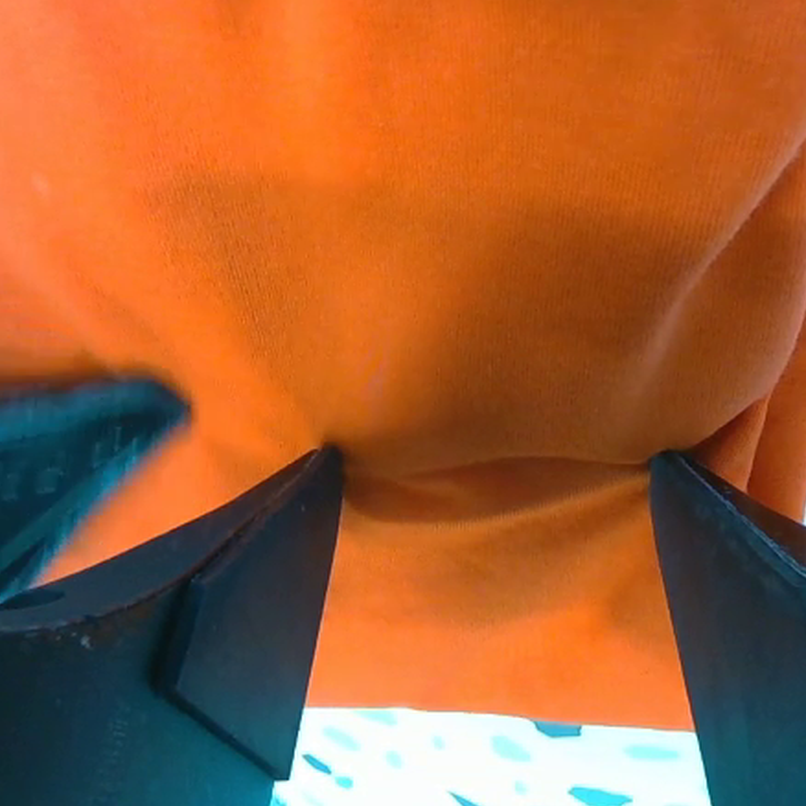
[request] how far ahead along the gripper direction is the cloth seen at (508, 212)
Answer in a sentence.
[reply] The along-axis distance from the fingertips to the cloth seen at (508, 212) works out to 6 millimetres.
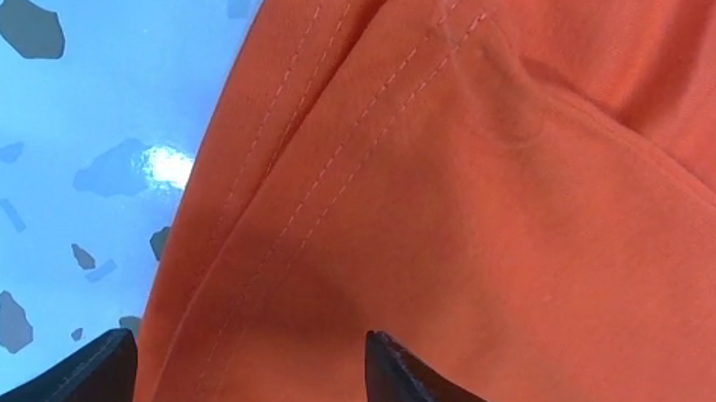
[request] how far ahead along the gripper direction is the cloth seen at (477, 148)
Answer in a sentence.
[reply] The along-axis distance from the fingertips to the cloth seen at (477, 148) works out to 34 millimetres.
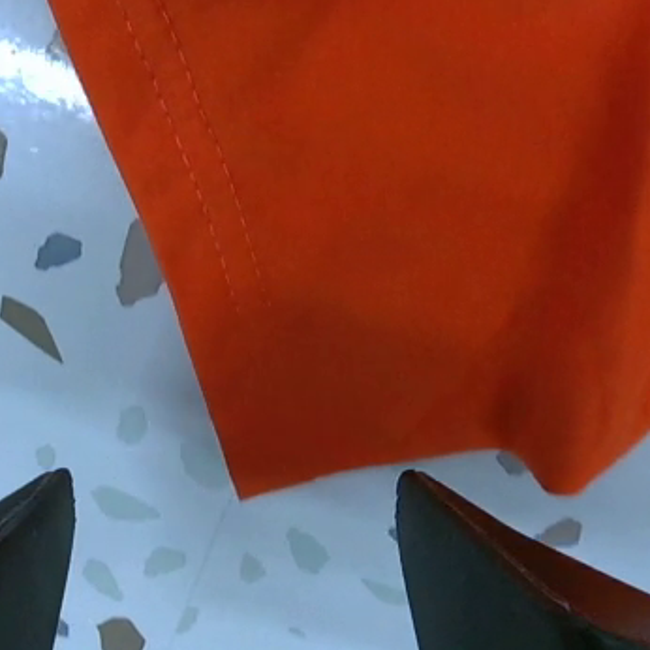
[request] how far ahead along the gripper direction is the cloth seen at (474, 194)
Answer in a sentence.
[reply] The along-axis distance from the fingertips to the cloth seen at (474, 194) works out to 33 millimetres.
